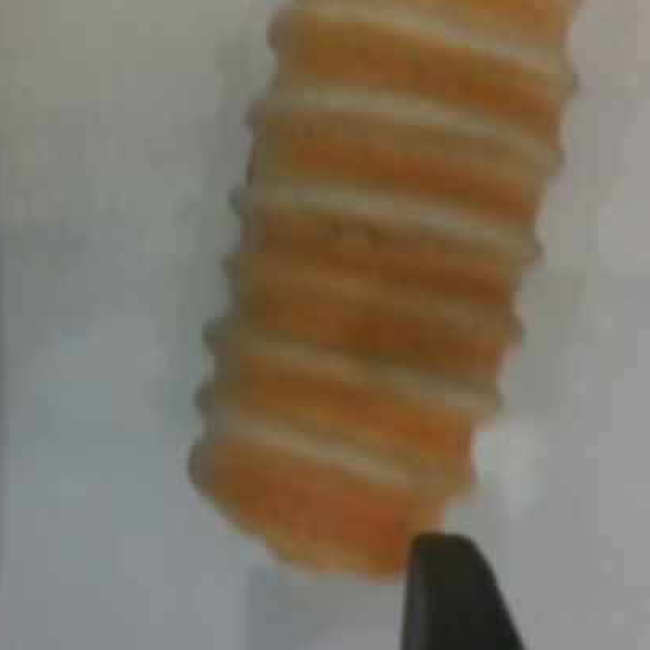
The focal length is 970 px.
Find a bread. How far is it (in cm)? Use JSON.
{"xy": [404, 159], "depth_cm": 18.7}
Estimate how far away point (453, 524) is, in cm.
22.0
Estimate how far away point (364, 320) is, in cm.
18.5
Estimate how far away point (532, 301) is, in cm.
22.0
